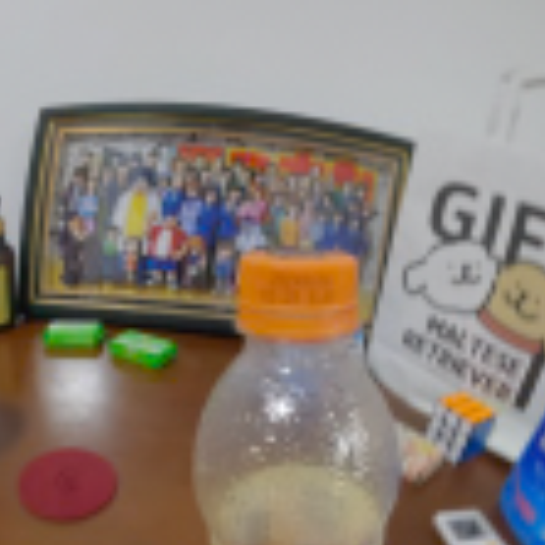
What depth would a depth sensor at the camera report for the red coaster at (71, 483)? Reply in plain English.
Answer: 29.9 centimeters, roughly.
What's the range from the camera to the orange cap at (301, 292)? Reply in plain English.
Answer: Depth: 8.7 centimeters.
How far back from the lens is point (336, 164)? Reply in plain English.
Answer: I'd say 66.1 centimeters.
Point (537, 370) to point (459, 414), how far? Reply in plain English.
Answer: I'd say 10.2 centimeters.
